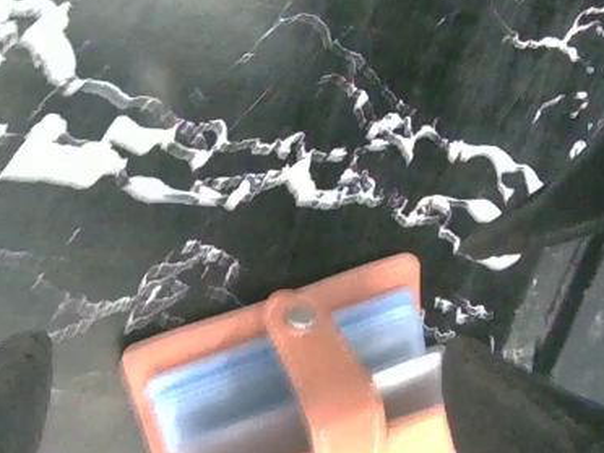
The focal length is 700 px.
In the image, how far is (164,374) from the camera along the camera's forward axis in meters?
0.214

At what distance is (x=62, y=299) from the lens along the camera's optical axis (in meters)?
0.207

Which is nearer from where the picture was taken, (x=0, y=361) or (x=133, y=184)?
(x=0, y=361)

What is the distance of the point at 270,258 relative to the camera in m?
0.230

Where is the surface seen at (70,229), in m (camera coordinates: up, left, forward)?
(-0.001, 0.068, 0.201)

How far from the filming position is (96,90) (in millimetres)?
193

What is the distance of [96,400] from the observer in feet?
0.726

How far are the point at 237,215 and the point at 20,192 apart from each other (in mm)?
65

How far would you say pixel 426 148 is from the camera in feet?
0.787

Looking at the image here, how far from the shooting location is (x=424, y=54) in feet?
0.751

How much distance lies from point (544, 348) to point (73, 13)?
8.81 inches

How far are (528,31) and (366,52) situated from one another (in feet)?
0.196

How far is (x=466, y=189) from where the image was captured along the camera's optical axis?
0.252 m

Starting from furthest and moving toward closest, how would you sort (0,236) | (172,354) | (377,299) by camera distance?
1. (377,299)
2. (172,354)
3. (0,236)

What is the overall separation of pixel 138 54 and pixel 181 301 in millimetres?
77

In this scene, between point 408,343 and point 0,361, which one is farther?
point 408,343

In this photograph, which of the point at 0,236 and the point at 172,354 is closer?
the point at 0,236

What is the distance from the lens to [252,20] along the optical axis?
0.669 feet

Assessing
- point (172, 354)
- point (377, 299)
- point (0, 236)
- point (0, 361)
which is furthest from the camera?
point (377, 299)

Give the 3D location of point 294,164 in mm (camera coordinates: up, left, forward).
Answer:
(19, 3, 223)

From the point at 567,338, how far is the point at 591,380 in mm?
29

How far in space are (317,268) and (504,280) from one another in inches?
3.13

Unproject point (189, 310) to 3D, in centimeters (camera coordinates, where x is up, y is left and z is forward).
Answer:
(-2.7, 3.7, 22.4)
